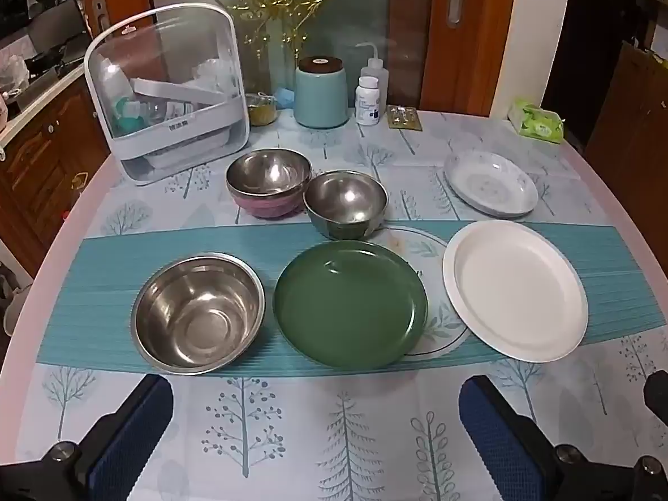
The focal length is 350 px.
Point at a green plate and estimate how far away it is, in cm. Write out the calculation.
Location: (350, 303)
Edge pixels: (276, 286), (424, 323)
Apparent span = sqrt((424 - 276)**2 + (323 - 286)**2) = 153 px
Real span ~ 17.4 cm
Distance from the camera = focal length * real span / apparent span = 350 * 17.4 / 153 = 39.8 cm
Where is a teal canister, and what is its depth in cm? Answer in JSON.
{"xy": [322, 94], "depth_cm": 59.3}
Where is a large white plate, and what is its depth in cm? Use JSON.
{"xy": [513, 288], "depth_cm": 40.9}
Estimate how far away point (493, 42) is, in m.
0.568
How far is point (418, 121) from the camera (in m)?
0.674
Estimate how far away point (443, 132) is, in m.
0.656
